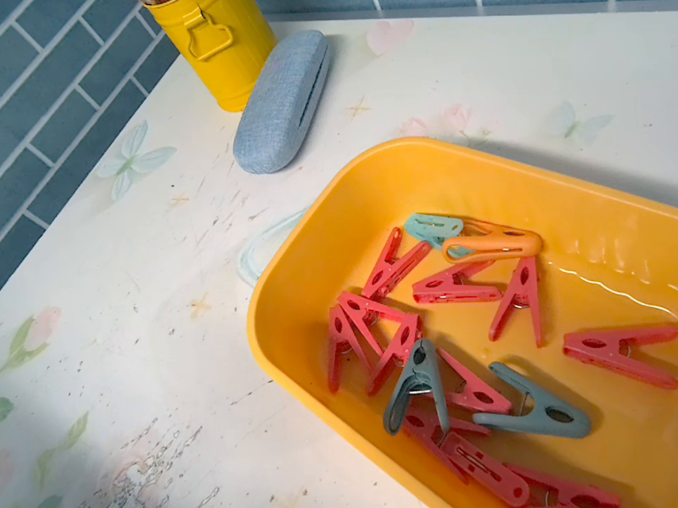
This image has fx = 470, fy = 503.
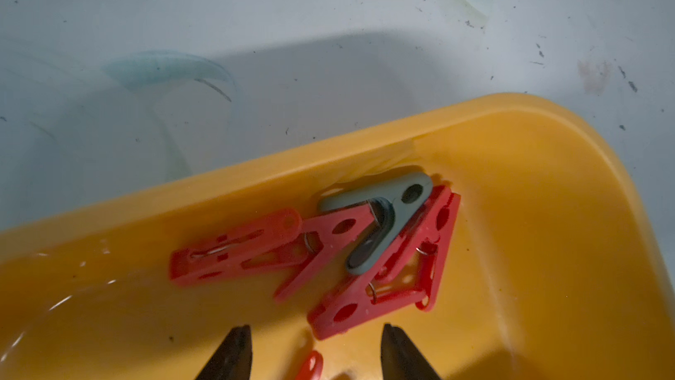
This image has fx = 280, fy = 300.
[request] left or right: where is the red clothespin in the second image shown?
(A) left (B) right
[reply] (A) left
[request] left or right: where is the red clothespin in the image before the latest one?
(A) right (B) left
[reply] (A) right
